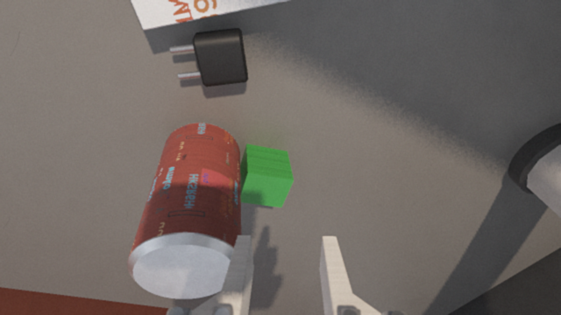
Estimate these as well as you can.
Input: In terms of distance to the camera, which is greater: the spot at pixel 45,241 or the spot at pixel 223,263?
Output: Farther: the spot at pixel 45,241
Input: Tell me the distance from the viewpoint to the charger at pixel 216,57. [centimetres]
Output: The camera is 20.0 centimetres from the charger at pixel 216,57.
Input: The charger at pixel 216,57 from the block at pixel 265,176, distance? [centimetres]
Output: Estimated: 9.9 centimetres.
